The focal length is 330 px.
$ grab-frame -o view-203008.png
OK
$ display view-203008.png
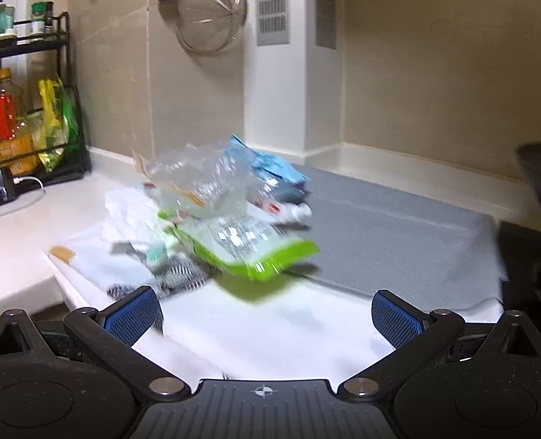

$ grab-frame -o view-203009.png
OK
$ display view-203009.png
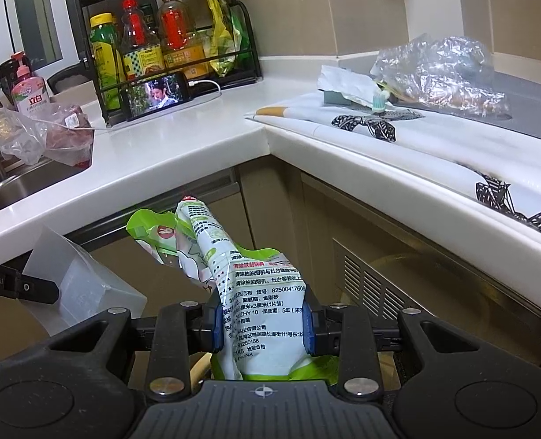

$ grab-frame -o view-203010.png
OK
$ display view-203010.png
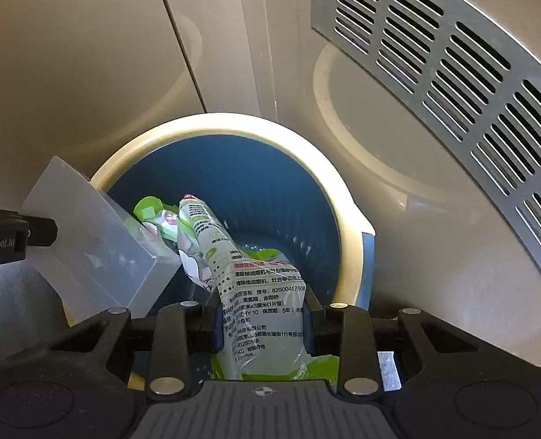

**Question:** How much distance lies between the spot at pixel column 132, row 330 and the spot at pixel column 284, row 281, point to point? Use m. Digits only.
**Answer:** 0.059

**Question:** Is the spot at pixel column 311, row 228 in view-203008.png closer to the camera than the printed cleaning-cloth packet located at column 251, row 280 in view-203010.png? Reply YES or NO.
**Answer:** NO.

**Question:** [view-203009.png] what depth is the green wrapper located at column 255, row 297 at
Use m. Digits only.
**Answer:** 0.118

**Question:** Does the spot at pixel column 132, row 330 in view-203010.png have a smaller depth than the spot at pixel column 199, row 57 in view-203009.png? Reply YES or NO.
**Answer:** YES.

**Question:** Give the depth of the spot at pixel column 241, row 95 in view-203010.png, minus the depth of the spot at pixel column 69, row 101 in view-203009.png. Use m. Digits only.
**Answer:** -0.442

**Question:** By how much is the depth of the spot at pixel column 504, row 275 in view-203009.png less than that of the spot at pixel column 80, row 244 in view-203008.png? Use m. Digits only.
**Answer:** 0.193

